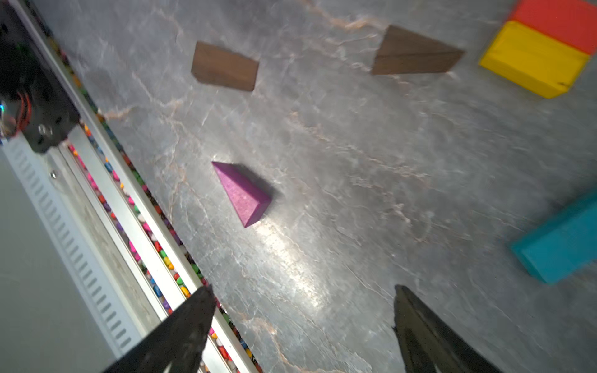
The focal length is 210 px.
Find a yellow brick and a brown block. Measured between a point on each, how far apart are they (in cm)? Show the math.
Yellow brick: at (539, 62), depth ~ 15.5 cm
Brown block: at (220, 67), depth ~ 20.2 cm
Offset across the image ~ 25.6 cm
Depth offset = 20.2 - 15.5 = 4.7 cm
Total distance = sqrt(offset across the image**2 + depth offset**2) = sqrt(25.6**2 + 4.7**2) = 26.0 cm
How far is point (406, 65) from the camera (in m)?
0.175
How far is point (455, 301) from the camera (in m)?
0.179
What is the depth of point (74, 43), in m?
0.253
